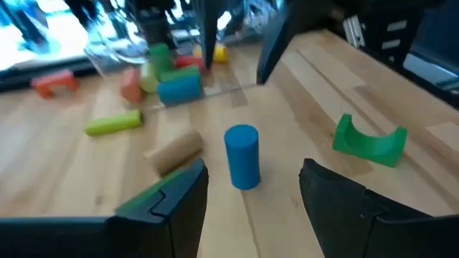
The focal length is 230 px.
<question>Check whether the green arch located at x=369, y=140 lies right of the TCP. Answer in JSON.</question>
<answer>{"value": true}</answer>
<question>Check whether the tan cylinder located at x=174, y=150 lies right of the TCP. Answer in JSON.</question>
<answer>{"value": false}</answer>
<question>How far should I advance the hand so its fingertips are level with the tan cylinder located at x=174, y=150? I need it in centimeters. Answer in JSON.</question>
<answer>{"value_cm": 13.1}</answer>
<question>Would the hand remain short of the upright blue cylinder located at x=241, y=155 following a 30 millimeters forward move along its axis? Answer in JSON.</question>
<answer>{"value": true}</answer>
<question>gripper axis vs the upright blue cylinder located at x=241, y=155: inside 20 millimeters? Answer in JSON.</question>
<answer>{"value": false}</answer>
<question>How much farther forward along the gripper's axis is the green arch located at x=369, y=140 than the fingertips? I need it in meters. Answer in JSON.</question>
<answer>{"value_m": 0.128}</answer>
